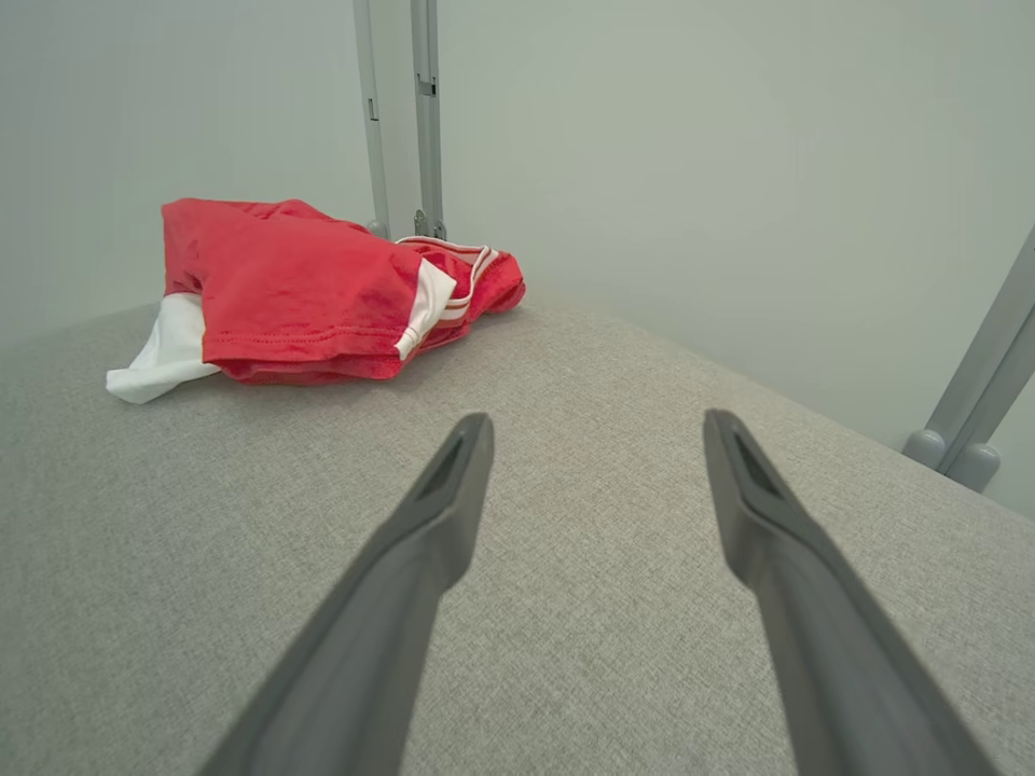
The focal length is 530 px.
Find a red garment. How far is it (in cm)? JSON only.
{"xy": [313, 289], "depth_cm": 32.5}
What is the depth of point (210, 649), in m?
0.210
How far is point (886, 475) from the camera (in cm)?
34.4
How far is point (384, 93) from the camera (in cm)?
92.8
